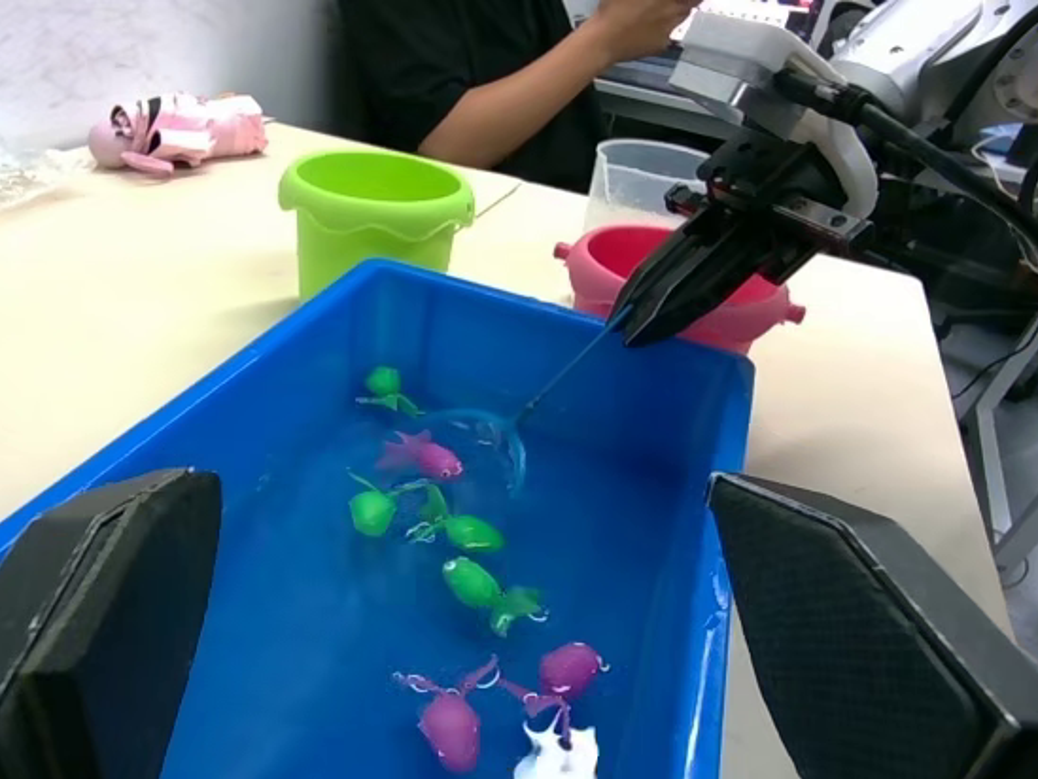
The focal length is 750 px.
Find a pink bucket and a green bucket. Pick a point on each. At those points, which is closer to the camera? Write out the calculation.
Pink bucket: at (600, 269), depth ≈ 37.4 cm
Green bucket: at (363, 203), depth ≈ 43.1 cm
Depths: 37.4 < 43.1
Closer to the camera: pink bucket
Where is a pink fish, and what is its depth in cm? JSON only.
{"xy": [418, 452], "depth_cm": 34.9}
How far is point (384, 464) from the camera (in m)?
0.346
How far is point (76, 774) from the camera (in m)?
0.061
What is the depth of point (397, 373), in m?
0.393
